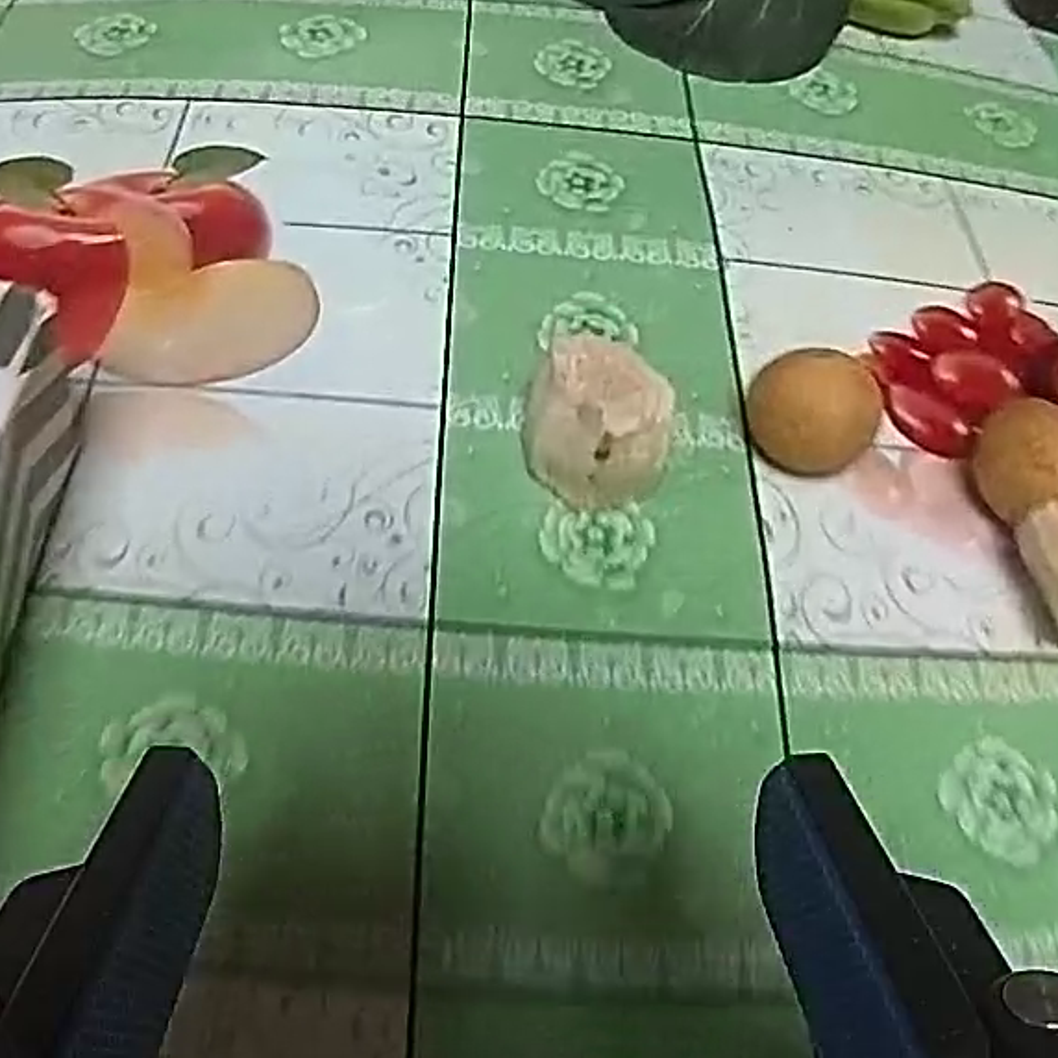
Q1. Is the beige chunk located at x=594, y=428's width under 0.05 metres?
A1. yes

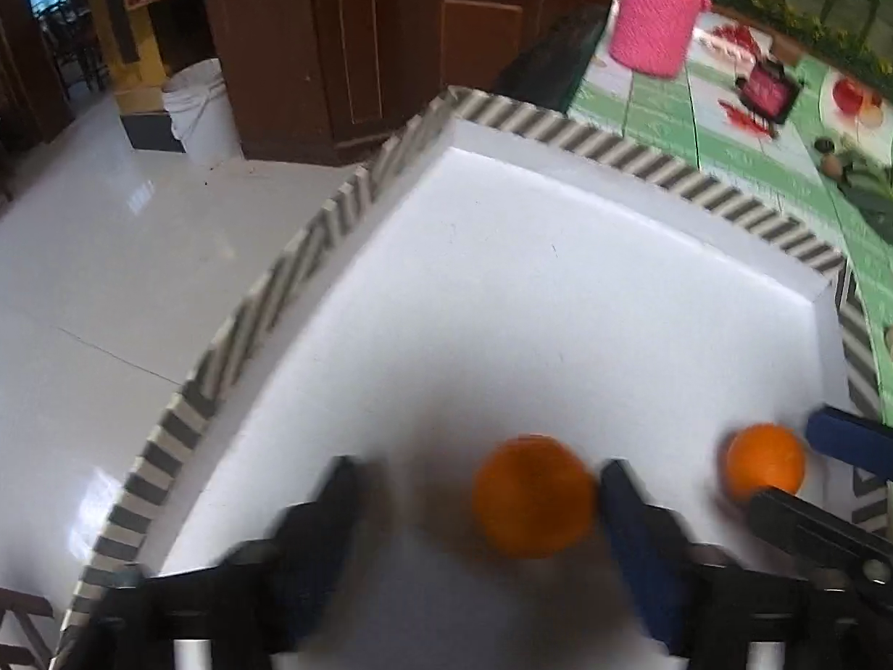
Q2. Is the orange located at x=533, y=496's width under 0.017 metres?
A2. no

